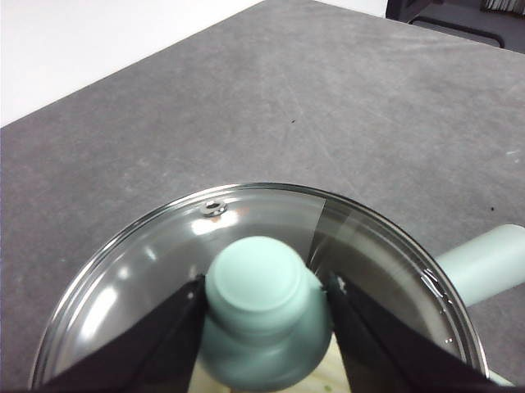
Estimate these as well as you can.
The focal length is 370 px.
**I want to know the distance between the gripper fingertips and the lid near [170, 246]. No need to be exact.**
3 inches

